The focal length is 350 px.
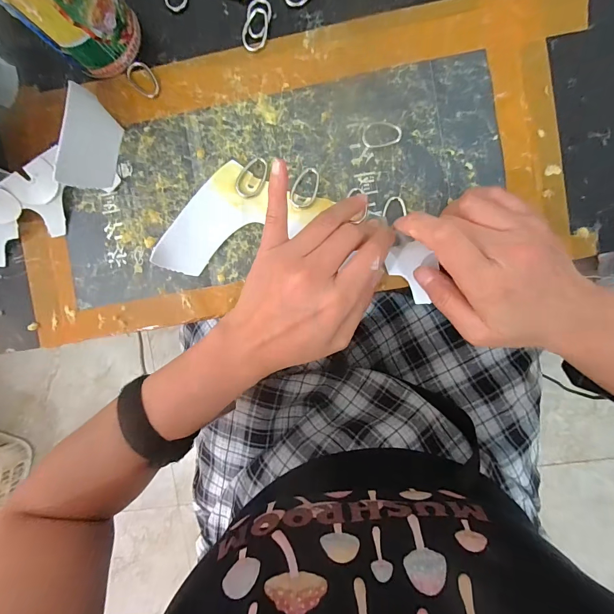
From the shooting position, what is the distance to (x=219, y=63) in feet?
0.93

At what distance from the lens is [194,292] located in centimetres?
29.1

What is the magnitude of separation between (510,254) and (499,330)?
0.160 feet

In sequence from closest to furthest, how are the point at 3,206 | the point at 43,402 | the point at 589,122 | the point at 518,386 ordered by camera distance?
the point at 589,122
the point at 3,206
the point at 518,386
the point at 43,402

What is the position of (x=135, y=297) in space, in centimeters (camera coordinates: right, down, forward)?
(-14.6, -0.8, 29.9)

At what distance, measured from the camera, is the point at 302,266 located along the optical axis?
22.1 cm

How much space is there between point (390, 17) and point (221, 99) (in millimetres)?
143

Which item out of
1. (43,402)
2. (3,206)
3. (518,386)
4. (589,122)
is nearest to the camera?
(589,122)

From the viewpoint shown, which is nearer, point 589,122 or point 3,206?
point 589,122

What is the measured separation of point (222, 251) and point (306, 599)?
0.766 feet

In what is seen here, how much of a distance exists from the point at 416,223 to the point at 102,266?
257mm

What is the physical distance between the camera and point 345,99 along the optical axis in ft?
0.90

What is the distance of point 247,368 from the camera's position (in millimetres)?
255

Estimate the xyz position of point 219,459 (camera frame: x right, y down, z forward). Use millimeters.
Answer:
(-103, 180, 415)

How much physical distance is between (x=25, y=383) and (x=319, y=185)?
134.0cm

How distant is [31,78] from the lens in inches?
11.67

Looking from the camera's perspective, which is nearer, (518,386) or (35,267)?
(35,267)

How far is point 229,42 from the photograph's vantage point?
0.28 metres

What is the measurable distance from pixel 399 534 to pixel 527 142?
0.924ft

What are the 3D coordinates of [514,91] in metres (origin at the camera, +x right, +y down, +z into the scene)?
(0.152, -0.158, 0.259)

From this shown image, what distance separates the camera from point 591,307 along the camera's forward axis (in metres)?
0.23

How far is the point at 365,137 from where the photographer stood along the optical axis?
272mm

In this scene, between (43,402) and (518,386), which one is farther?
(43,402)
